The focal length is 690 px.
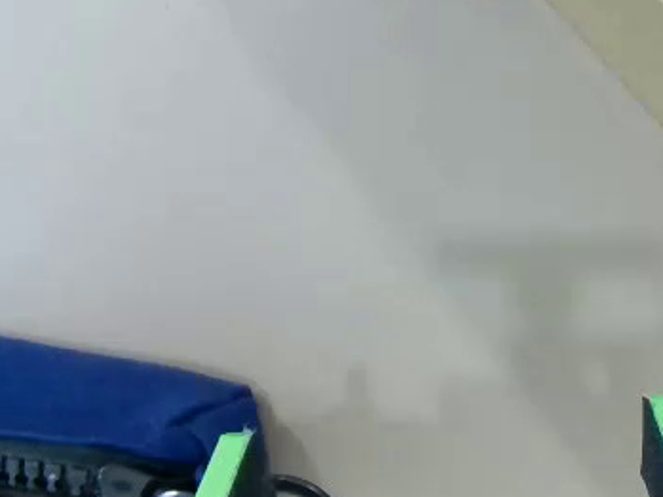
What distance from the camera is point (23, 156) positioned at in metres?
0.321

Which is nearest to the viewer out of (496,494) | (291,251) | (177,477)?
(177,477)

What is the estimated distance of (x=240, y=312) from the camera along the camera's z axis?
0.277m

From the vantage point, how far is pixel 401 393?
25.5 cm

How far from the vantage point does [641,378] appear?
0.228 m

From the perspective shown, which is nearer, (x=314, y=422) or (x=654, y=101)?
(x=654, y=101)

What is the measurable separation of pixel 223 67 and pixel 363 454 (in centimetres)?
17.1

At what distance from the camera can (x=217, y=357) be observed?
279mm

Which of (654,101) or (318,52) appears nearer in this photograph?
(654,101)

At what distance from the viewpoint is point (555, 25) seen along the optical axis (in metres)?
0.248

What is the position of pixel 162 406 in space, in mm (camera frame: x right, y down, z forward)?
(-62, 56, 238)

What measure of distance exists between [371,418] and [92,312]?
13.5cm

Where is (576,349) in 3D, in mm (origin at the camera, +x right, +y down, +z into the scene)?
(88, 38, 237)

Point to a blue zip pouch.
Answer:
(4,422)

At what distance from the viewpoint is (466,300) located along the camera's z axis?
251 mm

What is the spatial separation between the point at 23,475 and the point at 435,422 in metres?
0.148

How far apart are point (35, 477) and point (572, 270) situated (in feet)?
0.651

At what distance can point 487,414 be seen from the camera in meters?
0.245
